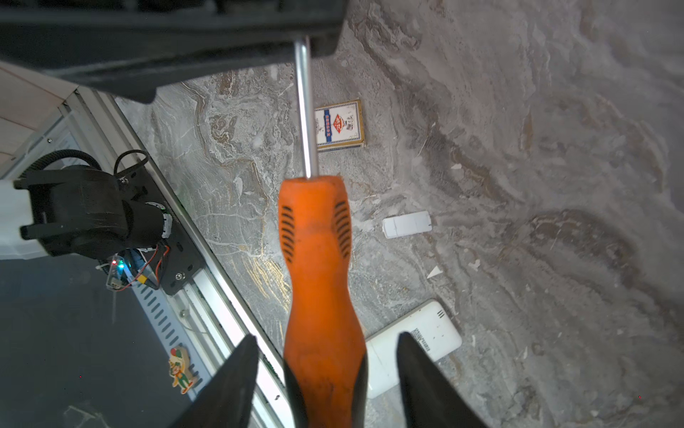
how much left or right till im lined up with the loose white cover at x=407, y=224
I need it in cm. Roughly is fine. 11 centimetres right
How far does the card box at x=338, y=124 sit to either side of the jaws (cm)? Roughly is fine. 2 centimetres right
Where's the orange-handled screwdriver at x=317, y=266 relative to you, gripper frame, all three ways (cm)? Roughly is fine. 0 centimetres left, 4 centimetres up, 1 centimetre back
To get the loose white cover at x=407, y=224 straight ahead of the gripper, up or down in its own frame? down
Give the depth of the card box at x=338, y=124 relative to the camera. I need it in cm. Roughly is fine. 33 centimetres
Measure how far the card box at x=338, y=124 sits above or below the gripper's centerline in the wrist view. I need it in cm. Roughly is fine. 4 centimetres up
